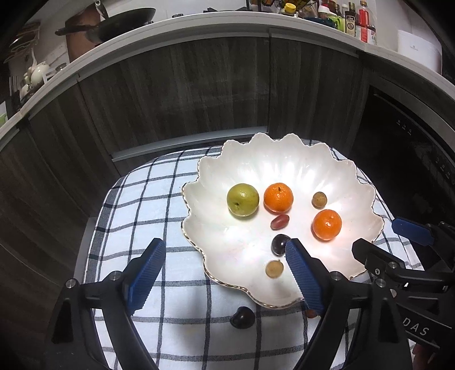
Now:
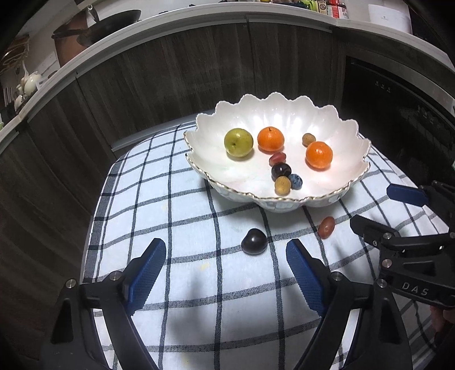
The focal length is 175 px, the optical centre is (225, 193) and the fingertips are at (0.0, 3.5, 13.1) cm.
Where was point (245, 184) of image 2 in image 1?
[243, 252]
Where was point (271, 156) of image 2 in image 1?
[275, 218]
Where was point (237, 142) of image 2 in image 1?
[240, 203]
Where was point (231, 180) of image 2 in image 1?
[229, 246]
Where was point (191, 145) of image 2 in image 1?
[189, 204]
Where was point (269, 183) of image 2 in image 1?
[268, 253]
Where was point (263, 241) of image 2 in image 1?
[251, 318]
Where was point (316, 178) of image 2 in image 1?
[319, 250]
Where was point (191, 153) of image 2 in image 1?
[187, 218]
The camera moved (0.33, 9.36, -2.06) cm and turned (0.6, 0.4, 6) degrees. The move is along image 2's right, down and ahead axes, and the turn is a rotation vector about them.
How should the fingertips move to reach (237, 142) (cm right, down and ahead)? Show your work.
Same point in image 1: (240, 203)
Lens distortion: small
Without the rotation = (240, 203) rotated by (-0.6, -0.4, -6) degrees = (240, 203)
Parallax in y = 203 - 142 = 61 px
Pixels from centre = 203 - 193 = 10 px
Depth = (focal length * move down - pixels from centre * move ahead) / parallax = (175 * 9.36 - 10 * (-2.06)) / 61 = (1638 - (-20.6)) / 61 = 1658.6 / 61 = 27.2 cm
Right of the camera ~ 1.8 cm
Down from the camera ~ -8.2 cm
Offset = (right, down, depth) - fingertips = (1.8, -8.2, 27.2) - (0.0, 3.5, 13.1) = (1.8, -11.7, 14.1) cm
If I closed now, would that point be between the fingertips? no
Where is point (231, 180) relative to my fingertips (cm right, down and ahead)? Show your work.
Same point in image 1: (229, 246)
Lens distortion: small
Without the rotation = (229, 246) rotated by (-0.6, -0.4, -6) degrees = (233, 247)
Parallax in y = 247 - 180 = 67 px
Pixels from centre = 247 - 193 = 54 px
Depth = (focal length * move down - pixels from centre * move ahead) / parallax = (175 * 9.36 - 54 * (-2.06)) / 67 = (1638 - (-111.24)) / 67 = 1749.24 / 67 = 26.1 cm
Right of the camera = (x - centre x) * depth / focal length = (231 - 225) * 26.1 / 175 = 0.9 cm
Down from the camera = (y - centre y) * depth / focal length = (180 - 193) * 26.1 / 175 = -1.9 cm
Offset = (right, down, depth) - fingertips = (0.9, -1.9, 26.1) - (0.0, 3.5, 13.1) = (0.9, -5.4, 13.0) cm
If I closed now, would that point be between the fingertips? no
